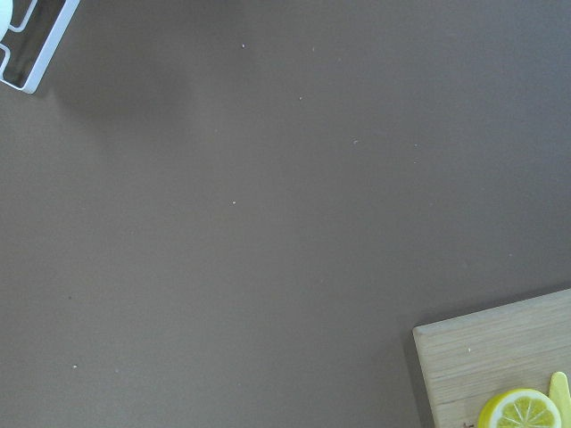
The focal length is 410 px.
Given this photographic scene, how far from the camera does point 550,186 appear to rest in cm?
35.4

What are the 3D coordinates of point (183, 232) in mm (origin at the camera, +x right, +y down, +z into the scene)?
(-89, 14, 359)

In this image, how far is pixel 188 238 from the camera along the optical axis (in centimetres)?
35.9

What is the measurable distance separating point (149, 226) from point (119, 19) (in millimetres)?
178

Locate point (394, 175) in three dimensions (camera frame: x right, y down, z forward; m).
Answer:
(0.093, -0.035, 0.355)

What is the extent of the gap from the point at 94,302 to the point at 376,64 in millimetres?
319

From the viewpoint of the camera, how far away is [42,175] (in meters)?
0.36

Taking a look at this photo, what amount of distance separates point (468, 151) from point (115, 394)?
0.37 metres

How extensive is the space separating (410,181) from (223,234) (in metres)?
0.17

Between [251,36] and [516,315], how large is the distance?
1.064 ft

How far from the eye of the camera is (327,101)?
35.3 cm

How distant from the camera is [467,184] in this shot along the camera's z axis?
0.35 m

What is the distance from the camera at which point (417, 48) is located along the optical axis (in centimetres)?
35.1

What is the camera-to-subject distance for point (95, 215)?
0.36 m

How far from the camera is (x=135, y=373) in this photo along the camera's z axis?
363 millimetres

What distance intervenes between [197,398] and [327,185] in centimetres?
21.8

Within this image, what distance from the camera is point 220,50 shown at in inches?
13.90

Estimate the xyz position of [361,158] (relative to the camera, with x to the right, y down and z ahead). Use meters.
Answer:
(0.065, -0.050, 0.355)
